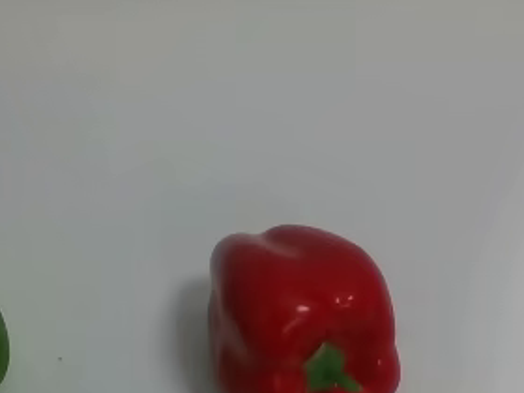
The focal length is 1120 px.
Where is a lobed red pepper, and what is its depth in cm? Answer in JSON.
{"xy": [304, 358], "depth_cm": 42.1}
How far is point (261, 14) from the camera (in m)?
0.64
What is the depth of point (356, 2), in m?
0.65
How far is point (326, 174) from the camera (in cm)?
55.4
